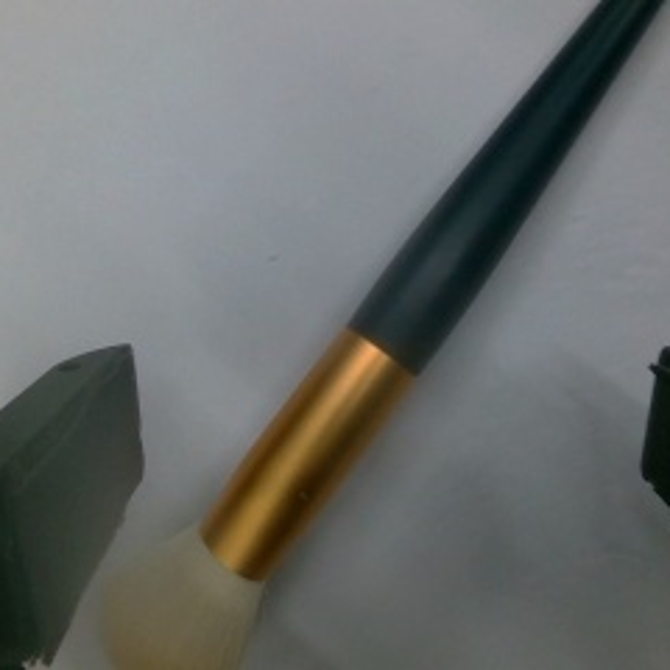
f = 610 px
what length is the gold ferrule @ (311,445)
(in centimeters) About 4.8 centimetres.
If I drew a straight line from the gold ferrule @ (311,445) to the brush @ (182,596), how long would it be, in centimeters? About 3.6 centimetres.
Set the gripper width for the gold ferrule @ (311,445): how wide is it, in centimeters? About 1.7 centimetres.
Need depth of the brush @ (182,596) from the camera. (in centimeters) About 10.9 centimetres.
